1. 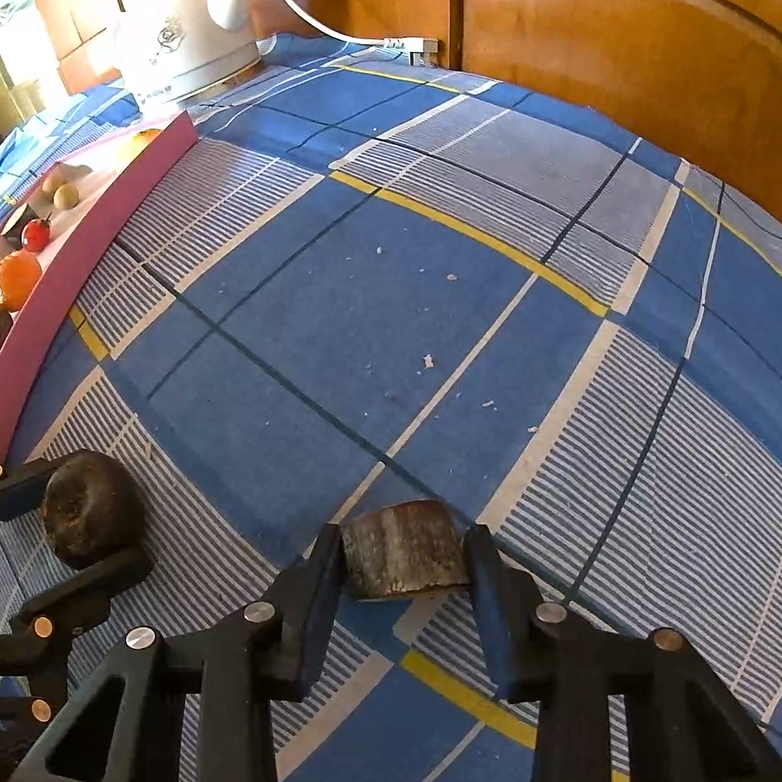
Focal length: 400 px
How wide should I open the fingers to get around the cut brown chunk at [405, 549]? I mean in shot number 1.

3.3 cm

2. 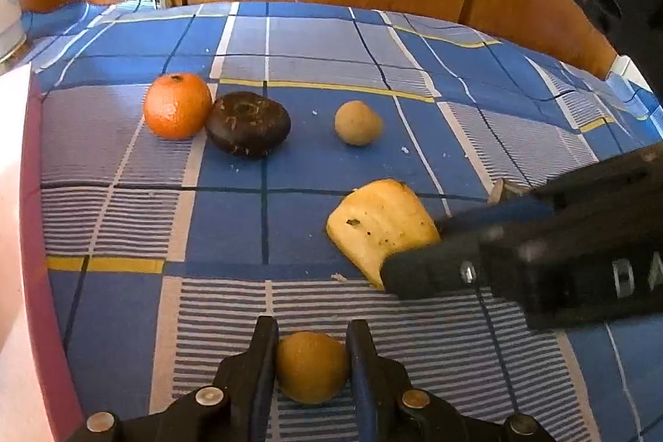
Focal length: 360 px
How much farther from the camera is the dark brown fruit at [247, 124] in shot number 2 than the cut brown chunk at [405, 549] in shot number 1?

7.3 cm

